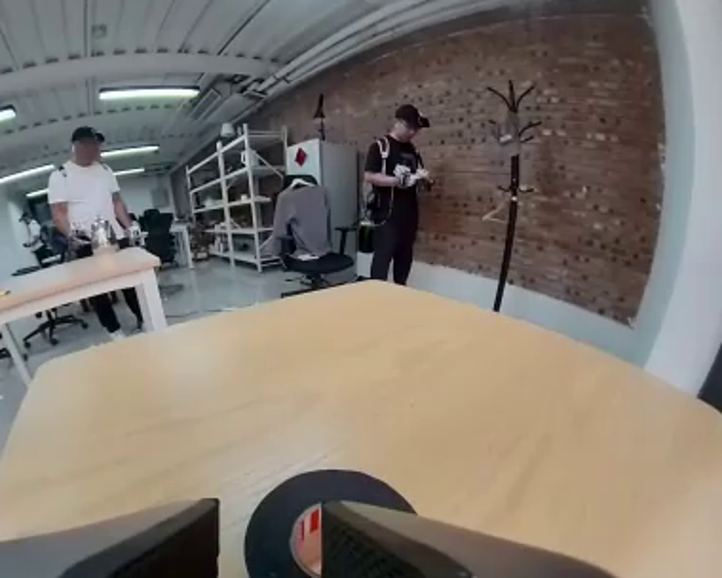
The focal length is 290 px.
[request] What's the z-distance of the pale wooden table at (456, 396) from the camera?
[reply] around 0.234 m
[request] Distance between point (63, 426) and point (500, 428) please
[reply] around 0.352 m
